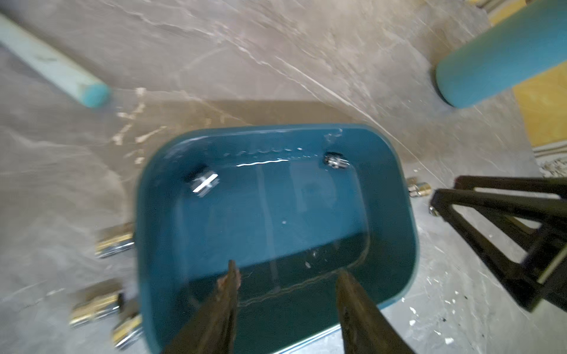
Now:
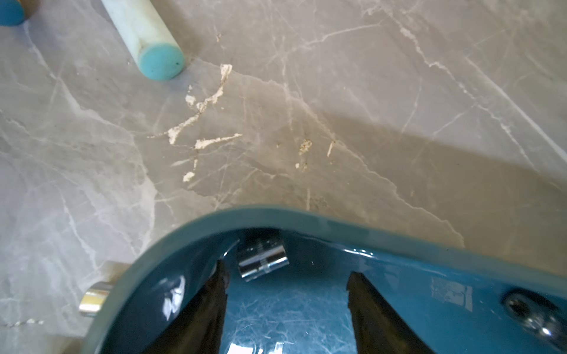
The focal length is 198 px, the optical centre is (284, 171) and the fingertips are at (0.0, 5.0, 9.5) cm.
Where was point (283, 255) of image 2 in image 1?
[215, 174]
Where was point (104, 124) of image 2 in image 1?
[59, 147]
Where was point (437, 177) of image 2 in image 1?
[280, 117]
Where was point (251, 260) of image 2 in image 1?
[198, 184]
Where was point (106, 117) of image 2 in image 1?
[58, 142]
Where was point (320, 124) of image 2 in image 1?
[212, 107]
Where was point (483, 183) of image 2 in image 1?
[302, 113]
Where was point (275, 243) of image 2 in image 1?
[208, 170]
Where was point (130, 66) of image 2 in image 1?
[65, 104]
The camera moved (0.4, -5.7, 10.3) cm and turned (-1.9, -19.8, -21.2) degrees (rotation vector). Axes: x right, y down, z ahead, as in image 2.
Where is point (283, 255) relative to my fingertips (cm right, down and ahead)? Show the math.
In image 1: (215, 174)
Lens distortion: small
With the camera's turn undone = (215, 174) rotated by (1.9, 19.8, 21.2) degrees = (289, 156)
Parallax in y = 156 - 255 = -99 px
Pixels from centre = 156 - 171 = -15 px
Depth = (focal length × move down - pixels from centre × move ahead) / parallax = (198 × (-5.7) - (-15) × 10.3) / (-99) = (-1128.6 - (-154.5)) / (-99) = -974.1 / (-99) = 9.8 cm
Right of the camera ≈ 0.0 cm
Down from the camera ≈ 3.9 cm
From the fingertips = (right, down, depth) - fingertips = (0.0, 3.9, 9.8) - (0.0, 5.0, 9.5) = (0.0, -1.1, 0.3) cm
Would the fingertips close on that exact spot? maybe
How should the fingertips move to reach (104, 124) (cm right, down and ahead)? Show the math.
In image 1: (59, 147)
Lens distortion: small
With the camera's turn undone = (59, 147) rotated by (1.9, 19.8, 21.2) degrees = (190, 96)
Parallax in x = 190 - 104 = 86 px
Pixels from centre = 190 - 284 = -94 px
Depth = (focal length × move right - pixels from centre × move ahead) / parallax = (198 × 0.4 - (-94) × 10.3) / 86 = (79.2 - (-968.2)) / 86 = 1047.4 / 86 = 12.2 cm
Right of the camera ≈ -11.1 cm
Down from the camera ≈ -2.7 cm
From the fingertips = (right, down, depth) - fingertips = (-11.1, -2.7, 12.2) - (0.0, 5.0, 9.5) = (-11.1, -7.7, 2.7) cm
Would the fingertips close on that exact spot? no
